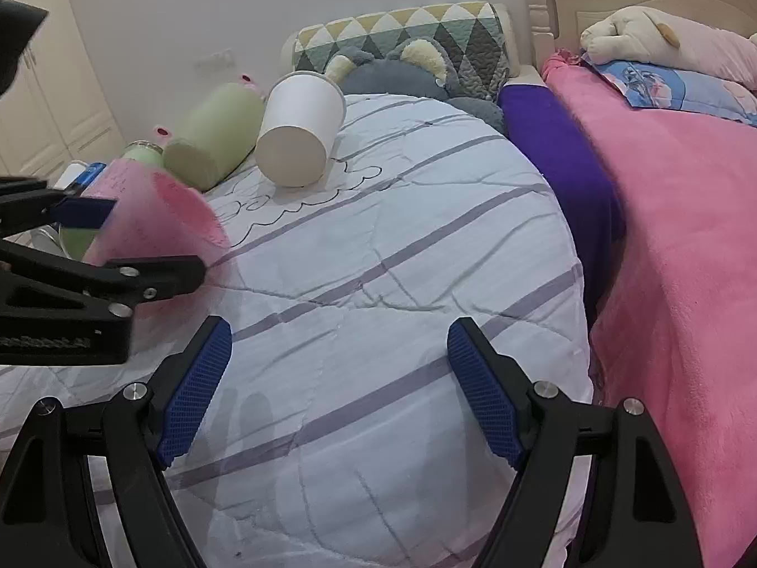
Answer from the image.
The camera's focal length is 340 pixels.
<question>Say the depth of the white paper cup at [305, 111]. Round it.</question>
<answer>23 centimeters</answer>
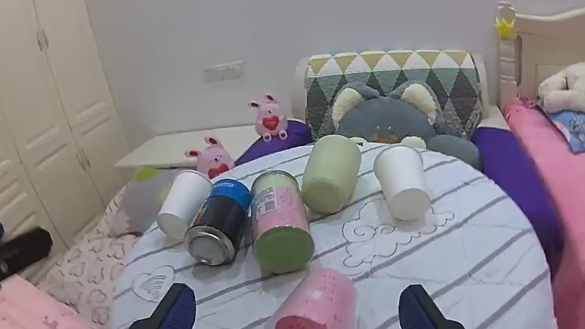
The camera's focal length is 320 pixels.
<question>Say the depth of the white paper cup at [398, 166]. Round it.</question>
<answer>39 centimeters</answer>
